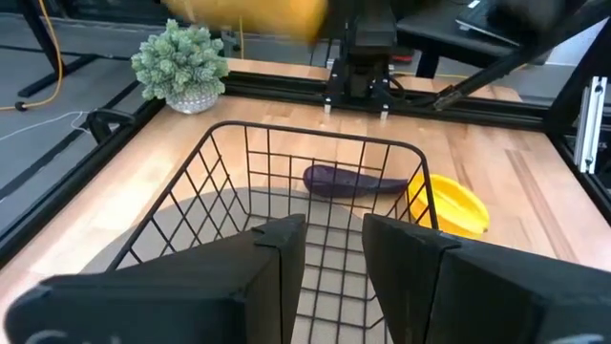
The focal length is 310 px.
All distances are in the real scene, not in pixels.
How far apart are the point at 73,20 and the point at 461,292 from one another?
436.8 centimetres

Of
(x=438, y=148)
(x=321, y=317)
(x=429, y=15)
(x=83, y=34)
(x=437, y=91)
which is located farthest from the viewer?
(x=83, y=34)

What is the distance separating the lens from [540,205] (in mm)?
453

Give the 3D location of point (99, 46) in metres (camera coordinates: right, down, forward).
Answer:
(-1.936, -1.186, 2.838)

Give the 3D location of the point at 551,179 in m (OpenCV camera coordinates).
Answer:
(0.397, 0.008, 0.499)

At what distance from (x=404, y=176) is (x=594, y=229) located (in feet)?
0.861

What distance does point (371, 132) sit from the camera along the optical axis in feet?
1.886

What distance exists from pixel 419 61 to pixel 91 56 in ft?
9.662

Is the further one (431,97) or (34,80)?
(34,80)

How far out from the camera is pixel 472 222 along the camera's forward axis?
13.79 inches

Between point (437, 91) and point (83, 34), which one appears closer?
point (437, 91)

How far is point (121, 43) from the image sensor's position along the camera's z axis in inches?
114.18

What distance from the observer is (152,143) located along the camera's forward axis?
52.0 centimetres

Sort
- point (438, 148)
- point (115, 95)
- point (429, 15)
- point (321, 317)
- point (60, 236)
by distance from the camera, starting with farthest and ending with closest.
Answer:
point (115, 95) → point (429, 15) → point (438, 148) → point (60, 236) → point (321, 317)

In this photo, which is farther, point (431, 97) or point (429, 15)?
point (429, 15)

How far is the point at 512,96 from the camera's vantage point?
0.707m

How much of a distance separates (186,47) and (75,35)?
348.5 centimetres

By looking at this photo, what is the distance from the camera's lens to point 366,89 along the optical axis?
2.021ft

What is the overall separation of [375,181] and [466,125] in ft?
1.001

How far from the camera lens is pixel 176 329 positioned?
3.6 cm

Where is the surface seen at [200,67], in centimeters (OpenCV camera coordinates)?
(-18.1, -17.8, 51.4)

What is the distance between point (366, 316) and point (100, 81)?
9.277 ft

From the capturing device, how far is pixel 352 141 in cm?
55.1
